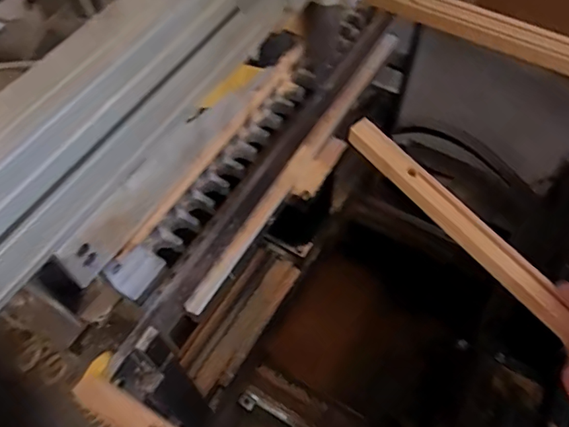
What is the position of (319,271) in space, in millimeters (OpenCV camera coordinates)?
(140, 234, 1958)

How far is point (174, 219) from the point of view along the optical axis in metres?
0.594

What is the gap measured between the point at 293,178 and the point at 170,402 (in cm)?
49.2

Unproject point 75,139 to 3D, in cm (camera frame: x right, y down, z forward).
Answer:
(-14.8, -5.2, 34.8)

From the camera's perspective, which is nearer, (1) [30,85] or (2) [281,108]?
(1) [30,85]

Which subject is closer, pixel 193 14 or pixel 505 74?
pixel 193 14

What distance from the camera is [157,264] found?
0.564m

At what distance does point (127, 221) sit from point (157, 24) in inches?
7.05

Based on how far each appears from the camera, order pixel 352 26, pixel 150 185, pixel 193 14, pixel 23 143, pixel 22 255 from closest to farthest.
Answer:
pixel 23 143 < pixel 22 255 < pixel 193 14 < pixel 150 185 < pixel 352 26

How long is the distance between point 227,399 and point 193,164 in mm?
745

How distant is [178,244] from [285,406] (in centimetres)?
70.2

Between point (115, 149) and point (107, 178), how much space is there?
0.025 m

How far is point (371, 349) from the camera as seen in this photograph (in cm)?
184.4

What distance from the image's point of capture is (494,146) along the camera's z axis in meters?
2.026

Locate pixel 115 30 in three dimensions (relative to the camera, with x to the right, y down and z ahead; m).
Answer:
(-0.128, -0.139, 0.371)

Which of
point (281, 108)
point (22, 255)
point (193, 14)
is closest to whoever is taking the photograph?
point (22, 255)

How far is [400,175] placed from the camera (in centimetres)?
53.5

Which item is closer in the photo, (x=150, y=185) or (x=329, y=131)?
(x=150, y=185)

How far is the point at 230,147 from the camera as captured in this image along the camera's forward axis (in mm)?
644

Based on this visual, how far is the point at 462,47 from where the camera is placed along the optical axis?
2002mm

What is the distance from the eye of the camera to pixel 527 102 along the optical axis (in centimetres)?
194.2

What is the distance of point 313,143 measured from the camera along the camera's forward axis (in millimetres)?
854

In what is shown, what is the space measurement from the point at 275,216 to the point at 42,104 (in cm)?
48.5
